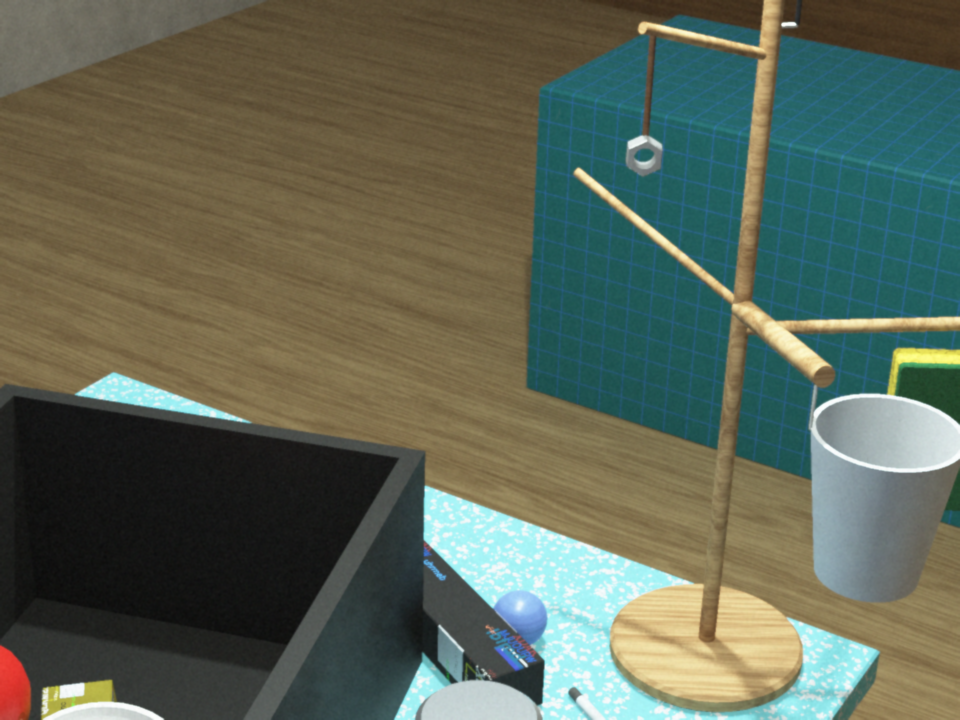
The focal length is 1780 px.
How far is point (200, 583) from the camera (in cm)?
123.6
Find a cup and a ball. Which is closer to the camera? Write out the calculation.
Cup: at (876, 503), depth ~ 102.1 cm
Ball: at (523, 614), depth ~ 122.8 cm
Comparison: 102.1 < 122.8
Answer: cup
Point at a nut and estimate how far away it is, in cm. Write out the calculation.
Position in the image: (646, 166)
Opposite edges: (642, 175), (646, 135)
Span in the image = sqrt((646 - 642)**2 + (175 - 135)**2) = 40 px
Real span ~ 2.3 cm
Depth = focal length * real span / span in the image = 1780 * 2.3 / 40 = 102.3 cm
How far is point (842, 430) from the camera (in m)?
1.085
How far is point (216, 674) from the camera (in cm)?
121.0
